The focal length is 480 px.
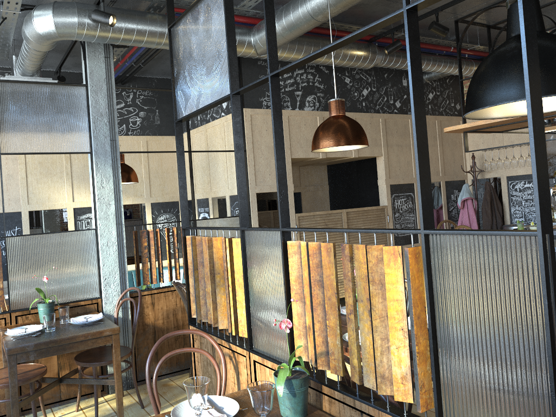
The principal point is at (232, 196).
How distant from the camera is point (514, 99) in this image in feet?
6.12

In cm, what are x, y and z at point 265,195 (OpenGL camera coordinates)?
(35, 1, -500)

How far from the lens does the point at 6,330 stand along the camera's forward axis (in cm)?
361

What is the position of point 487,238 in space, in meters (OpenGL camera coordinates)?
(0.67, -0.11, -1.25)

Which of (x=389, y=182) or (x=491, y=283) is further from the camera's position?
(x=389, y=182)

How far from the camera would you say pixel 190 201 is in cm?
622

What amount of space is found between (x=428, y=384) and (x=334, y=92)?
449cm

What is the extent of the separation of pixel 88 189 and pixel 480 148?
17.0ft

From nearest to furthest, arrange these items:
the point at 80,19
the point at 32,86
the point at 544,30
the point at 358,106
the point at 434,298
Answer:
the point at 434,298, the point at 544,30, the point at 80,19, the point at 32,86, the point at 358,106

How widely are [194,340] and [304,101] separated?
128 inches

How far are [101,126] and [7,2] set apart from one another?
3.98 ft

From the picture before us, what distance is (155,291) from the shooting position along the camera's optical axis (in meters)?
4.37

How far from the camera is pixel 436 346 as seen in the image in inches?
55.3

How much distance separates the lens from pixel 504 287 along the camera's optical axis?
1219 millimetres

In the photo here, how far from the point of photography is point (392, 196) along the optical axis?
5.92 meters

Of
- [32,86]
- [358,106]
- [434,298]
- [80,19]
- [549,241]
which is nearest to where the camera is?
[549,241]

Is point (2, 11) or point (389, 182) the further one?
point (389, 182)

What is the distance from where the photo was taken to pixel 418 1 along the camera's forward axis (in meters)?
1.37

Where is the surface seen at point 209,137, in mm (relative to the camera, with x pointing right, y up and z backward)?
(-277, 698, -5653)

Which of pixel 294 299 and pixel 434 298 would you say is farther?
pixel 294 299

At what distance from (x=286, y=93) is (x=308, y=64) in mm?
476

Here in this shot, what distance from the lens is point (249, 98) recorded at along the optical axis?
16.3 ft

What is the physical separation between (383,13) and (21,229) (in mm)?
4529
